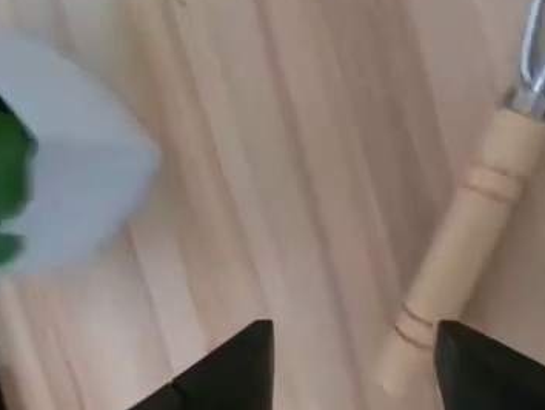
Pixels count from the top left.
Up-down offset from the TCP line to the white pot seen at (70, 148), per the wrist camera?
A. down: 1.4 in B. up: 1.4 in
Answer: B.
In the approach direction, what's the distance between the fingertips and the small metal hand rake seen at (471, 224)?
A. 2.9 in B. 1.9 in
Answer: B.
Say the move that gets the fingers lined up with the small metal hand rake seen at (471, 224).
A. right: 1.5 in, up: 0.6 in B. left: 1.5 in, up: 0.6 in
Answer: A.
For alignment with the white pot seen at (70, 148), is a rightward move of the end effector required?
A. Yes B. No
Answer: B.
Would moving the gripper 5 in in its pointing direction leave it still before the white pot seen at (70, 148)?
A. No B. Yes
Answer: A.
